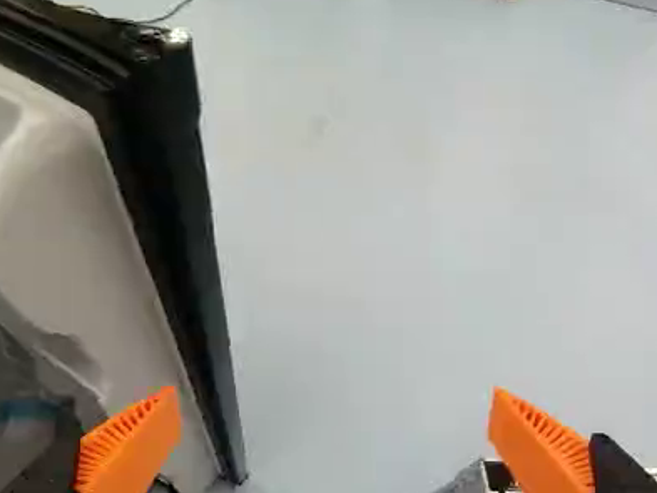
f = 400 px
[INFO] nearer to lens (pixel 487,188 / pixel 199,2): pixel 487,188
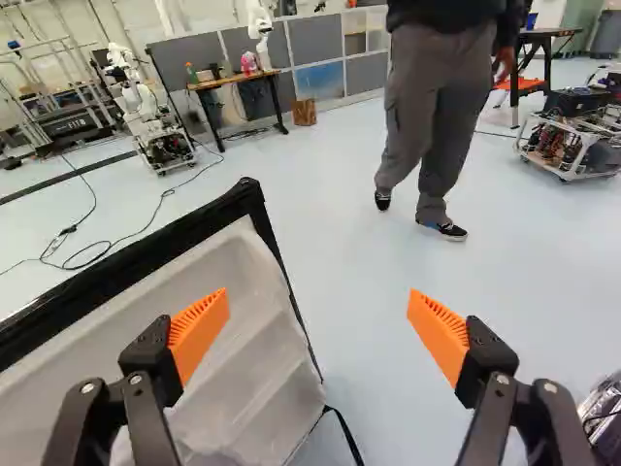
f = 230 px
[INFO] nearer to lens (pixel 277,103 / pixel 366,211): pixel 366,211
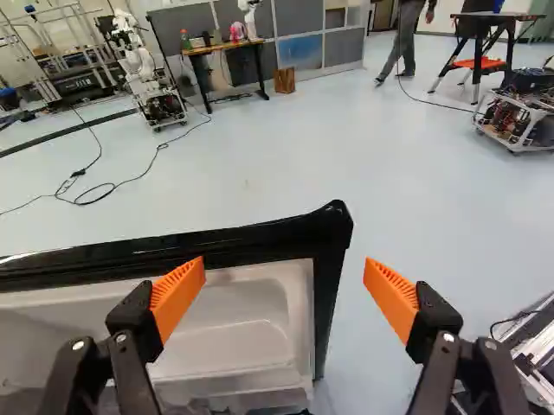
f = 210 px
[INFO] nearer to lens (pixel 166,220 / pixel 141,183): pixel 166,220
